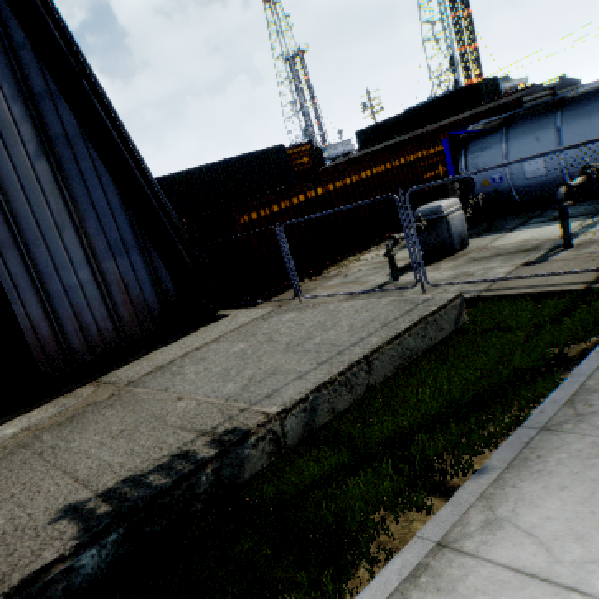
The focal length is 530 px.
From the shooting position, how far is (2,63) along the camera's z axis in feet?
33.3

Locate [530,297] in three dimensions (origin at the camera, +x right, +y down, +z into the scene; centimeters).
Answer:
(389, 4, 973)

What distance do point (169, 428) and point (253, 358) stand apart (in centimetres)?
234

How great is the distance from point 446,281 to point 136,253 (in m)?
6.92

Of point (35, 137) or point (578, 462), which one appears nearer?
point (578, 462)

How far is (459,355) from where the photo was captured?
25.9 feet

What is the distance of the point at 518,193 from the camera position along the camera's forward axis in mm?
17867

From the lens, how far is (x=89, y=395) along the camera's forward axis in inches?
374

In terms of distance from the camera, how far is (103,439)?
6.95 metres

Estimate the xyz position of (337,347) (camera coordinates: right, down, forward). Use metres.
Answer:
(0.52, 0.75, 8.04)

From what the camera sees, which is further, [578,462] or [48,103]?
[48,103]

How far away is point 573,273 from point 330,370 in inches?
194

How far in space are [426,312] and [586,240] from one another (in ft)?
18.1

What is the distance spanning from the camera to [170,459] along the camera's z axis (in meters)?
5.72

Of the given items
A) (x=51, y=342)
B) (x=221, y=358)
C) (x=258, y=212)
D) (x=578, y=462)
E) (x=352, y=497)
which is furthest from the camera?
(x=258, y=212)

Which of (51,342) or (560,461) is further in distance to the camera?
(51,342)

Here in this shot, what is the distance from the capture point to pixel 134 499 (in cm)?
502

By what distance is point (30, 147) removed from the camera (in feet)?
34.1

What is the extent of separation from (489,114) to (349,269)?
14.8 m

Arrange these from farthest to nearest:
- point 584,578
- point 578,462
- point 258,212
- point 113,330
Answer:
point 258,212
point 113,330
point 578,462
point 584,578

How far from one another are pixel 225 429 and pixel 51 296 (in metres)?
6.25

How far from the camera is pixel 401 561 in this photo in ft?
13.1

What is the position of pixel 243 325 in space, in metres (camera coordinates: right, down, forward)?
(-1.28, 0.61, 11.43)
